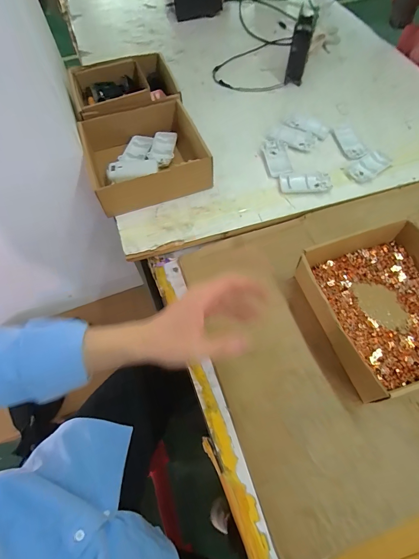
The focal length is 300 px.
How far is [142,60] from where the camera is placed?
702mm

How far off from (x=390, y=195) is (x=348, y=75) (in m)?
0.375

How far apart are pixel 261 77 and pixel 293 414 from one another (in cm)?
74.7

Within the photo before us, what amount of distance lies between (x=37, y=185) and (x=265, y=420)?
54.9cm

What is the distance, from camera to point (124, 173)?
576 millimetres

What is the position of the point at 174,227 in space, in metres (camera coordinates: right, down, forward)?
(-0.062, -0.091, 0.537)

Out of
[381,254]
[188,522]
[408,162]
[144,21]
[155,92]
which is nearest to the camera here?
[381,254]

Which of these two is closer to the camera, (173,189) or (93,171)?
(173,189)

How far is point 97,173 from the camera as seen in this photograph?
649mm

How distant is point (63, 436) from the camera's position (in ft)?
1.644

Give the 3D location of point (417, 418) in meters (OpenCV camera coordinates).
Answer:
(0.260, 0.173, 0.381)

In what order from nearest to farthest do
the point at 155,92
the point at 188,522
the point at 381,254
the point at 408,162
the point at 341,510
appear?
the point at 341,510 → the point at 381,254 → the point at 408,162 → the point at 155,92 → the point at 188,522

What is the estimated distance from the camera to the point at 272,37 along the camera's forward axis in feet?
2.757

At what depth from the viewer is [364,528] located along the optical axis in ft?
1.079

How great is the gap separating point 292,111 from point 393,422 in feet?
2.054

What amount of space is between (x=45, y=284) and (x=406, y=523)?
783mm

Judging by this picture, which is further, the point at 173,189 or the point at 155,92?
the point at 155,92

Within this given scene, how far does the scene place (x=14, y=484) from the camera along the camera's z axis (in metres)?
0.411

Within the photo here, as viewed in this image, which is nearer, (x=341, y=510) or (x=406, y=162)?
(x=341, y=510)

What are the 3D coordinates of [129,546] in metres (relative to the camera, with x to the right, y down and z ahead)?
(-0.109, 0.363, 0.415)

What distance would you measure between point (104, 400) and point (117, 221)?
347 mm

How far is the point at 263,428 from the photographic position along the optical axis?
15.32 inches

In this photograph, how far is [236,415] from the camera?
0.402m
